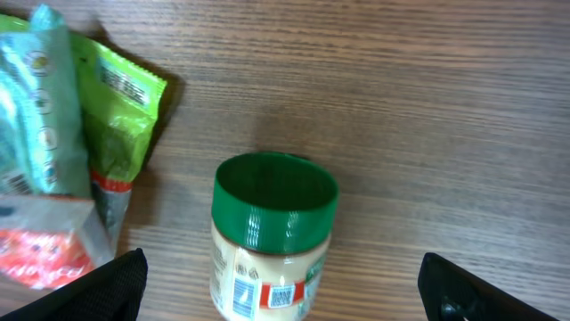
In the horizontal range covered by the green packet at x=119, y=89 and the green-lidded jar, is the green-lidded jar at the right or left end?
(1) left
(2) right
2
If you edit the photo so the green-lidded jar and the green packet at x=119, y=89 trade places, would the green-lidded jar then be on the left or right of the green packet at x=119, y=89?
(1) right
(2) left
2
